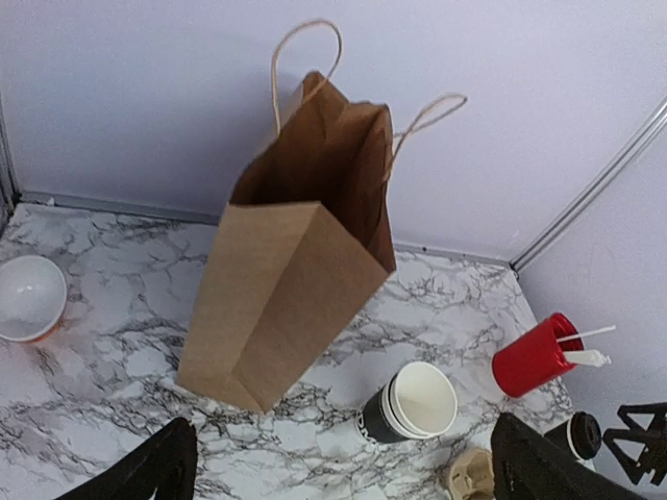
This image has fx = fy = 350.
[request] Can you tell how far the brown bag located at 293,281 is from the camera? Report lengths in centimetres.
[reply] The brown bag located at 293,281 sits about 24.4 cm away.
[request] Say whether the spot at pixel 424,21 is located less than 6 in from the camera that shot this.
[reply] nope
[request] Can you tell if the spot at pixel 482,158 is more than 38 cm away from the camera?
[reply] yep
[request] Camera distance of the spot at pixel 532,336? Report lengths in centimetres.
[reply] The spot at pixel 532,336 sits about 55.6 cm away.
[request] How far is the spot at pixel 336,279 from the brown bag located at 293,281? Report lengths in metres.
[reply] approx 0.037 m
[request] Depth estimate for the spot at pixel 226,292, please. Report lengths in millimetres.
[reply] Approximately 242 mm.
